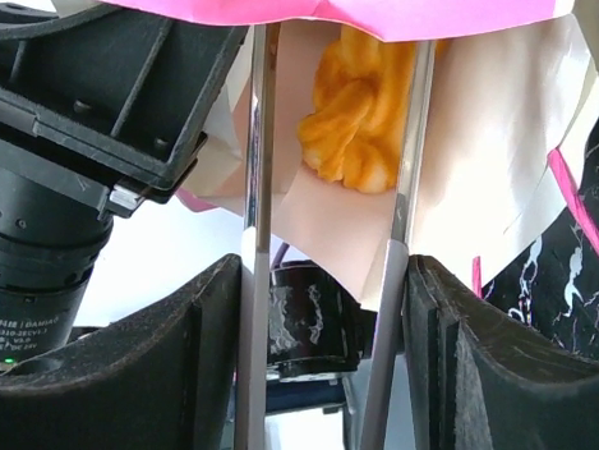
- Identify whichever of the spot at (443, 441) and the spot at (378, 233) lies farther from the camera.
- The spot at (378, 233) is the farther one.
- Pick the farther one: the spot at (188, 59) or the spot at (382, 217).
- The spot at (382, 217), it's more distant.
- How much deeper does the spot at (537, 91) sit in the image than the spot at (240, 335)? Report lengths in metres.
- That's about 0.023 meters.
